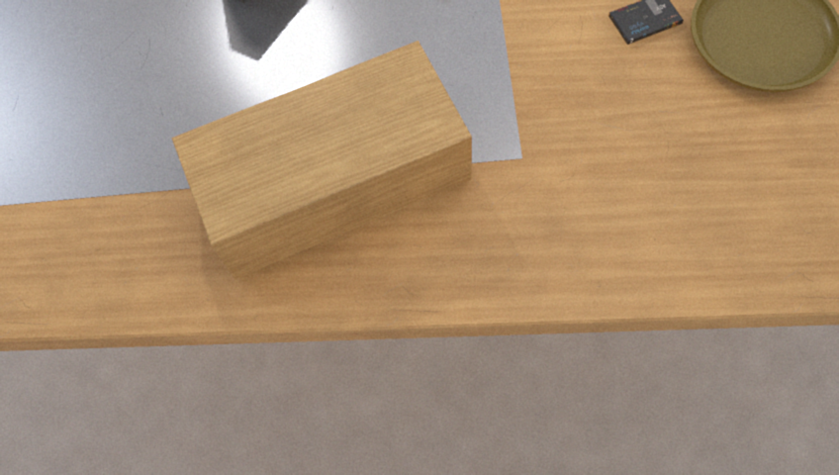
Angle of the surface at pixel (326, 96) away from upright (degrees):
90
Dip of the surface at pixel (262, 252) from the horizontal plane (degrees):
90
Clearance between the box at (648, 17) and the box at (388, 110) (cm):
18.7
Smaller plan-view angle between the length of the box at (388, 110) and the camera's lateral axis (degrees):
24
